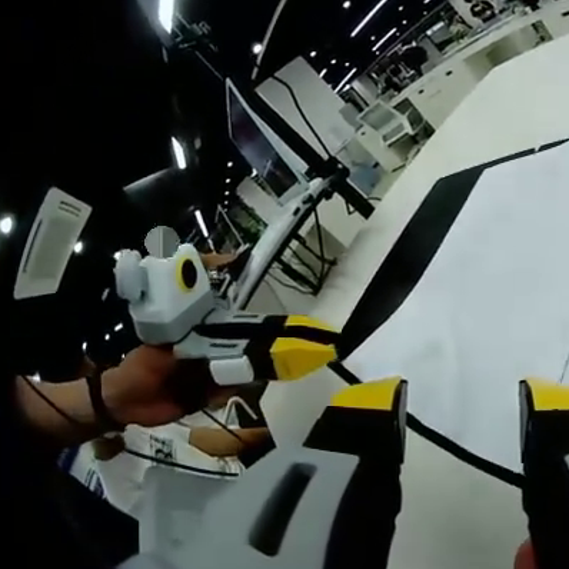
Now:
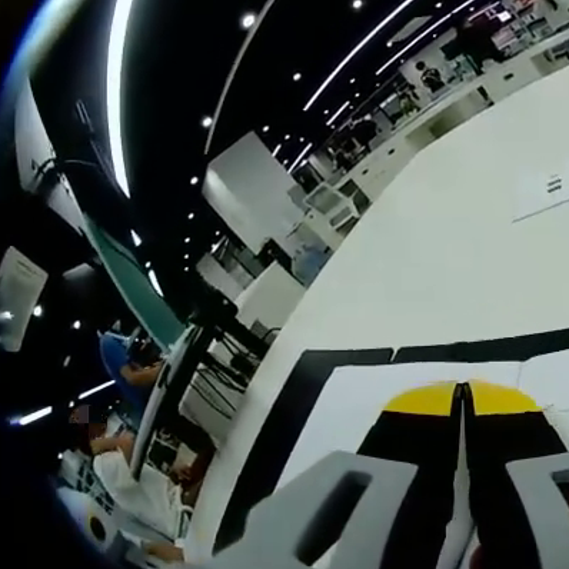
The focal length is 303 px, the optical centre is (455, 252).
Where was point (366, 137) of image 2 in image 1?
[417, 62]
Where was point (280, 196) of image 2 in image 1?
[332, 115]
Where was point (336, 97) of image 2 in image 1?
[383, 24]
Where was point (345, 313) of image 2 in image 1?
[476, 151]
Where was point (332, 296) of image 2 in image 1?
[452, 150]
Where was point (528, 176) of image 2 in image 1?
out of view
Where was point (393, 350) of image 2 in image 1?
[535, 148]
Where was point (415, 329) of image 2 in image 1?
[547, 138]
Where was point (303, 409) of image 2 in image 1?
[458, 198]
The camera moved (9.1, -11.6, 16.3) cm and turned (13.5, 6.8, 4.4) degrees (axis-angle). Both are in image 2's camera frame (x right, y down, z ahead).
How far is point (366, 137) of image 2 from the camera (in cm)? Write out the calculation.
In image 1: (417, 62)
Lens distortion: too large to triangulate
Depth by eye ≈ 453.4 cm
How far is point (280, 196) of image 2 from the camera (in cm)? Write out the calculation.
In image 1: (332, 115)
Lens distortion: too large to triangulate
Depth by eye ≈ 393.4 cm
